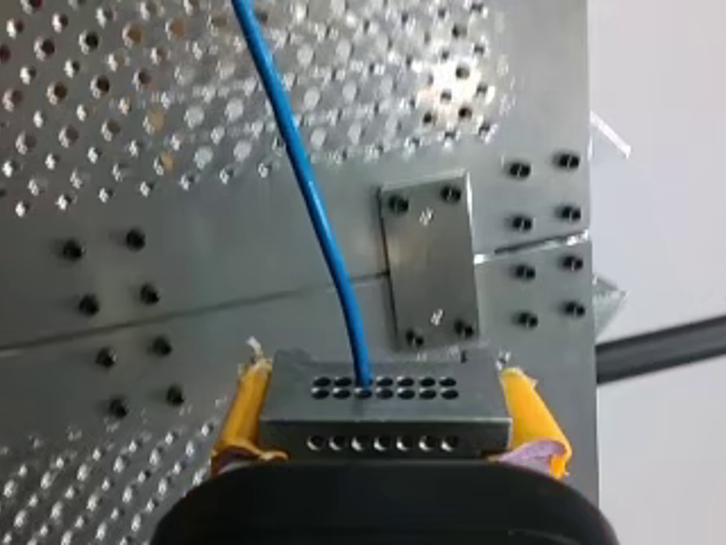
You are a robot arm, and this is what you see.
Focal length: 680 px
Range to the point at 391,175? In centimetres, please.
37.2

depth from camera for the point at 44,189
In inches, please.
13.5

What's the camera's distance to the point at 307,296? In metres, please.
0.382

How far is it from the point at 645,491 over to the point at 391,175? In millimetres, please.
316

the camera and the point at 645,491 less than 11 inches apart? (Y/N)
N

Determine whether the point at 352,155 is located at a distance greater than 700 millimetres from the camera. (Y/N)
N

